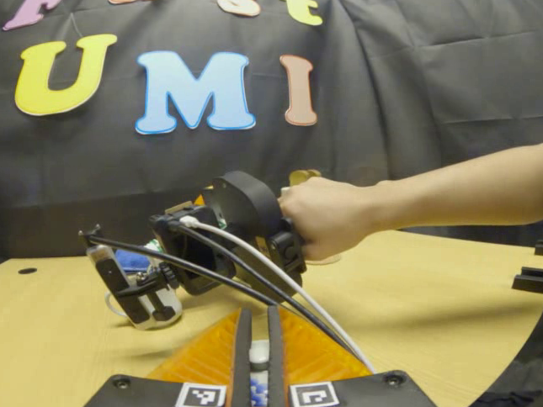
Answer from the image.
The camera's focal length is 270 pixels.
Depth of the point at <460, 310> from the viewer?
Answer: 0.291 meters
How far into the scene is the point at <457, 260>, counting from the camera?
Answer: 0.480 meters
Tell me the distance from the camera to the point at <120, 15>.
Answer: 0.637 meters
which one closer to camera, the point at <39, 159> or the point at <251, 108>?
Answer: the point at <39, 159>
What depth would a depth sensor at the camera report for the point at <106, 76>?
Answer: 0.650 meters
Is the point at <86, 308> less than 0.6 meters away from where the picture was taken? True or false?
Answer: true
Length of the straight line joining the point at <460, 310> and the point at <86, 308>?
Answer: 0.603 meters
Find the distance between the point at <120, 15> and the point at <39, 159>.
Answer: 0.666 meters
